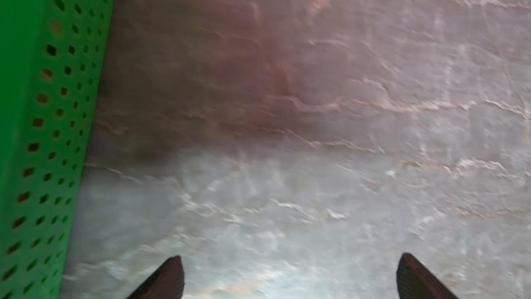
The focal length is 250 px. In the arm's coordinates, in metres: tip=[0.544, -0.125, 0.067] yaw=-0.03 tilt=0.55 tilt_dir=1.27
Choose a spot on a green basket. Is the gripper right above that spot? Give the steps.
Green basket: pixel (27, 144)
Where the gripper would land: (273, 226)
Offset right in the picture: about -0.088 m
Offset up in the picture: about 0.045 m
Picture right, in the arm's axes = (cos(yaw), sin(yaw)) = (cos(-0.03), sin(-0.03)) = (1.000, -0.030)
Picture up, in the arm's axes = (-sin(yaw), cos(yaw)) = (0.030, 1.000)
Move = offset right * picture right + offset up * picture up = -0.088 * (1.000, -0.030) + 0.045 * (0.030, 1.000) = (-0.087, 0.048) m
Goal = tip + move = (0.544, -0.125) + (-0.087, 0.048) = (0.457, -0.077) m
Distance to move = sqrt((-0.087)^2 + 0.048^2) = 0.099 m
Lined up (within 0.02 m)? 0.099 >= 0.02, so no
